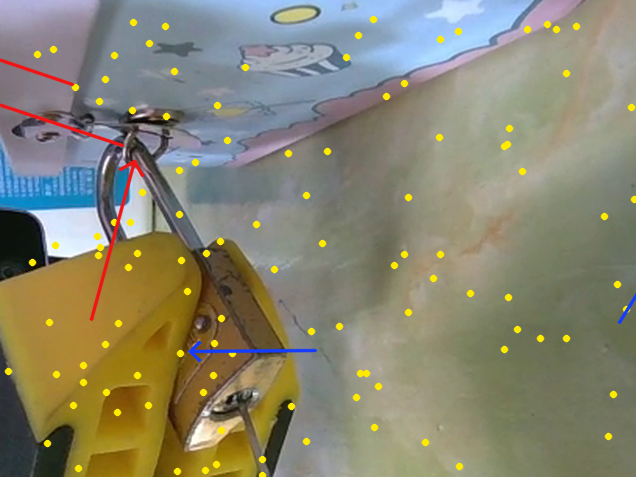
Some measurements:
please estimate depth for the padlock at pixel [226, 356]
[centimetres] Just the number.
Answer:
10.2
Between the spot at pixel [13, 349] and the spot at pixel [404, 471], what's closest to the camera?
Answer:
spot at pixel [13, 349]
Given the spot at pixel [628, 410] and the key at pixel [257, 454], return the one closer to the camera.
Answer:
spot at pixel [628, 410]
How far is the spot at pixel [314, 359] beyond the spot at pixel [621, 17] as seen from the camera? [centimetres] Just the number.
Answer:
9.1
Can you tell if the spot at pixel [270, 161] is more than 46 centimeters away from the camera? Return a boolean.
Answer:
False
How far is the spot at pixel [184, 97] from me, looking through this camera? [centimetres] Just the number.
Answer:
11.5
